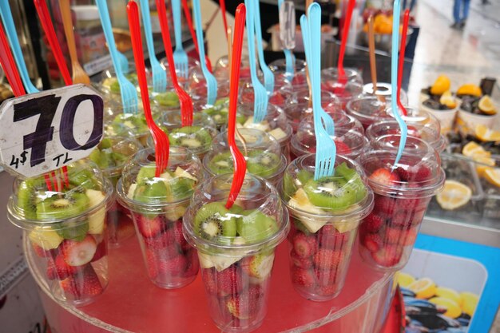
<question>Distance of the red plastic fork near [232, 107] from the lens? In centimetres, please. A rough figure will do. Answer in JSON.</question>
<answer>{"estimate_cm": 55}</answer>
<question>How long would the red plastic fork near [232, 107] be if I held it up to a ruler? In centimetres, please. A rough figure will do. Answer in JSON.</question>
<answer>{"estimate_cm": 17}</answer>
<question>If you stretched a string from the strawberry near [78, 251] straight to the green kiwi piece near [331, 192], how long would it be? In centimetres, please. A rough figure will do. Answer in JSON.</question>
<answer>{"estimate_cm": 23}</answer>
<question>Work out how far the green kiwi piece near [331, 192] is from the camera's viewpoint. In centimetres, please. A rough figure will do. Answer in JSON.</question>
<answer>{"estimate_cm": 57}</answer>
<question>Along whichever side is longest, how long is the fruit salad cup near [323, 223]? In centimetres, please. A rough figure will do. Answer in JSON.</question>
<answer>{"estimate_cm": 13}</answer>
